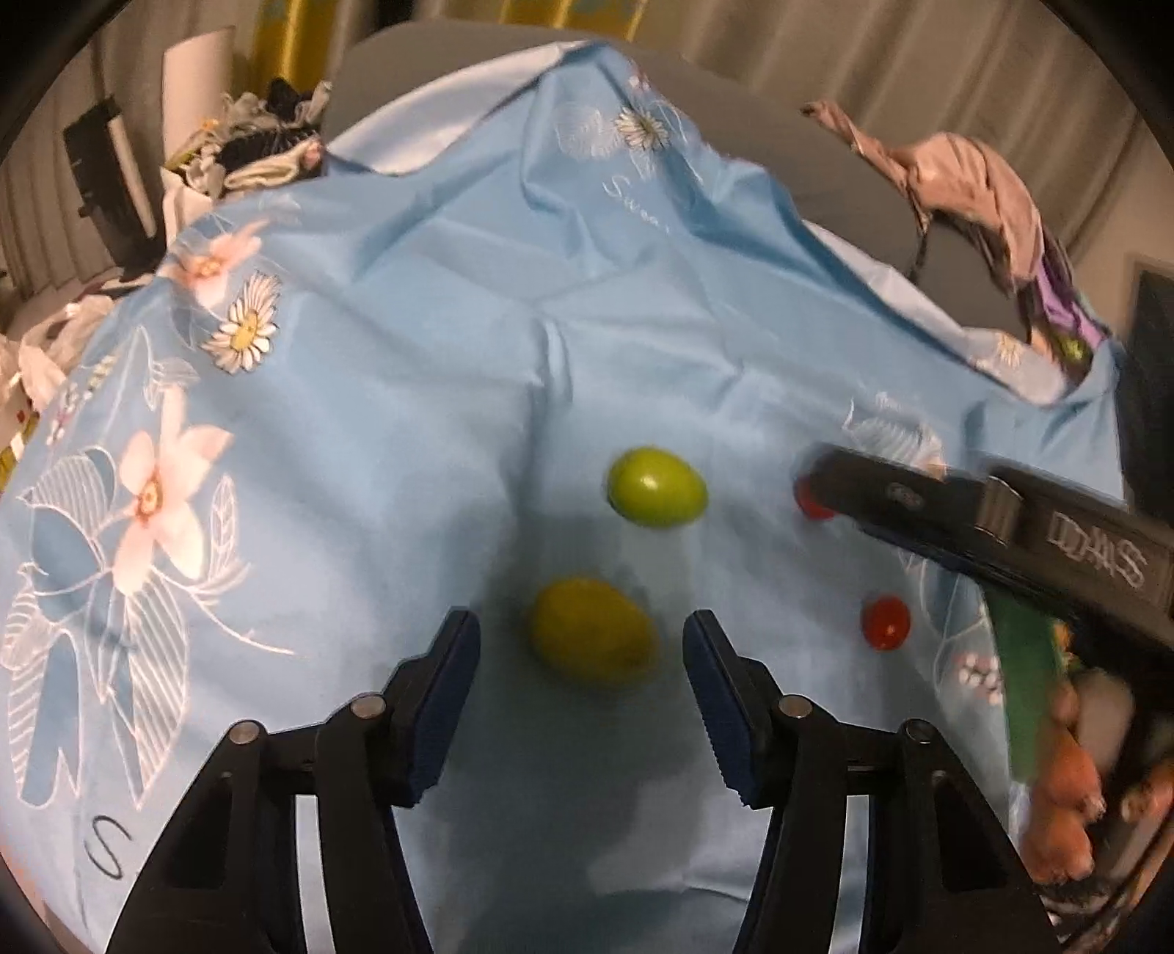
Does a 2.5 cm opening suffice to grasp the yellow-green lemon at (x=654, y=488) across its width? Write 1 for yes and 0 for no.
0
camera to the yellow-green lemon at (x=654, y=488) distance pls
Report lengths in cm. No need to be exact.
18 cm
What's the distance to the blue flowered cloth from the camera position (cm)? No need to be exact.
16 cm
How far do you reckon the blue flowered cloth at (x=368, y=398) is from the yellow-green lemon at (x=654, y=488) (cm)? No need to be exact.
12 cm
